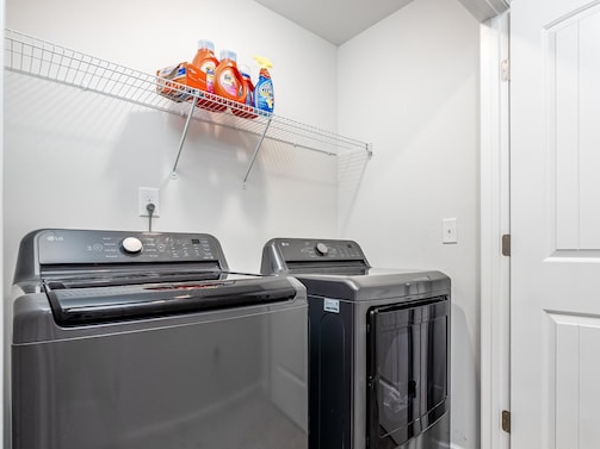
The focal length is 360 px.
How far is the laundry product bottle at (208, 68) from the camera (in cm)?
158.6
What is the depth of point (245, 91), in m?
1.690
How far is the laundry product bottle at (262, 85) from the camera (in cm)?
174.2
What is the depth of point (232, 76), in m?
1.599
